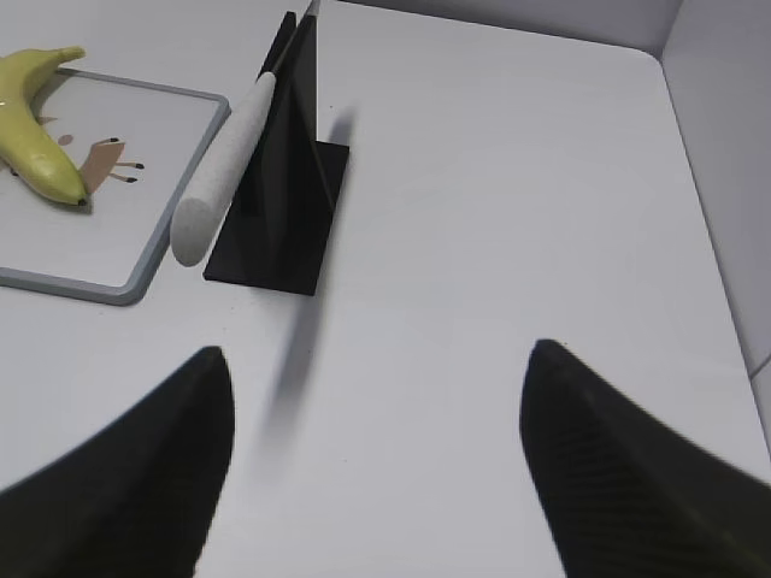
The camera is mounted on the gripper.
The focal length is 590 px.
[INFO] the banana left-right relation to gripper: Left
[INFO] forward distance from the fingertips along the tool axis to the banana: 32 centimetres
